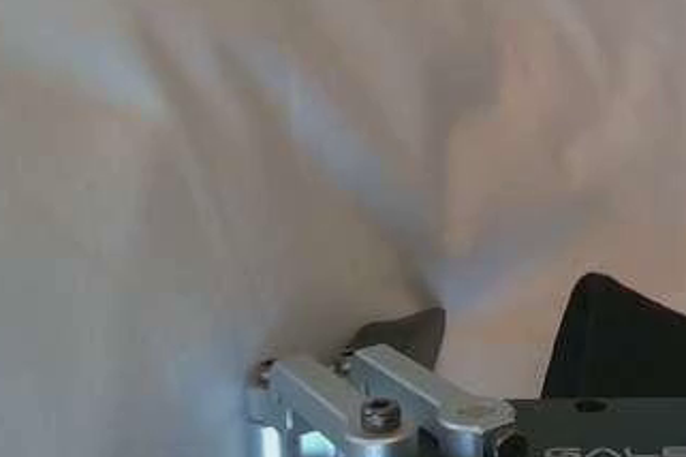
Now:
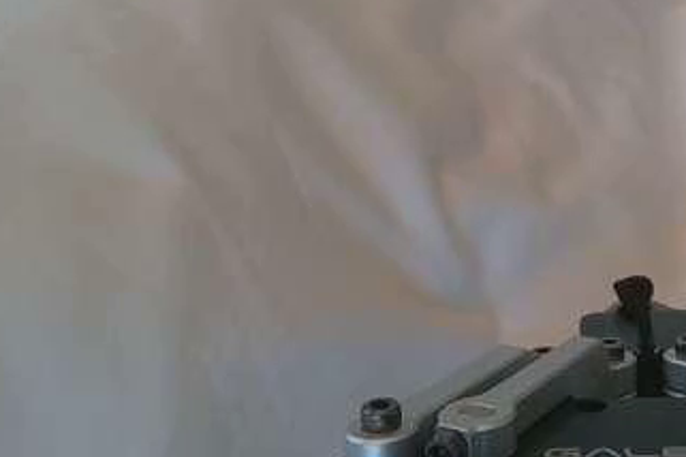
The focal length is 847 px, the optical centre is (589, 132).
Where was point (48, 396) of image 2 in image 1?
out of view
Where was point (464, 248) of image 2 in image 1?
[477, 219]
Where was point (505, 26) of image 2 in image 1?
out of view
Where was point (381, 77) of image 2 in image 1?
out of view
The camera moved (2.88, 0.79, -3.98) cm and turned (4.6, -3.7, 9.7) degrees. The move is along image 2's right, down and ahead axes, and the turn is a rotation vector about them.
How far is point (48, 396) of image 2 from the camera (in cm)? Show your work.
In image 1: out of view, so can't triangulate
Depth by eye ≈ 14.9 cm
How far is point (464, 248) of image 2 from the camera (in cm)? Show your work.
In image 1: (477, 219)
Lens distortion: small
With the camera's turn undone = (477, 219) rotated by (-4.6, 3.7, -9.7) degrees = (553, 301)
Parallax in x = 553 - 464 = 89 px
Pixels from centre = 553 - 589 = -36 px
Depth = (focal length · move right - pixels from centre · move ahead) / parallax = (847 · 2.88 - (-36) · (-3.98)) / 89 = (2439.36 - 143.28) / 89 = 2296.08 / 89 = 25.8 cm
